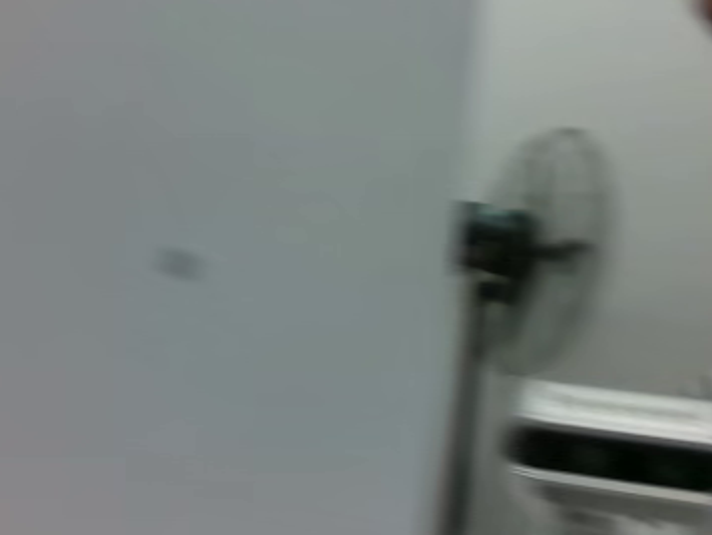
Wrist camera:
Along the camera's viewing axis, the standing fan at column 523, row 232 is 2.434 m out.
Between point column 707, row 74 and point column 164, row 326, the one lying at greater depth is point column 707, row 74.
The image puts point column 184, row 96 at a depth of 0.869 m.
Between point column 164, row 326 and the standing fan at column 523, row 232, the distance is 1.627 m.
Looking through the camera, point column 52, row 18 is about 0.869 m away.
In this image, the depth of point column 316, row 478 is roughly 0.878 m.
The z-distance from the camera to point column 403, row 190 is 0.862 m.
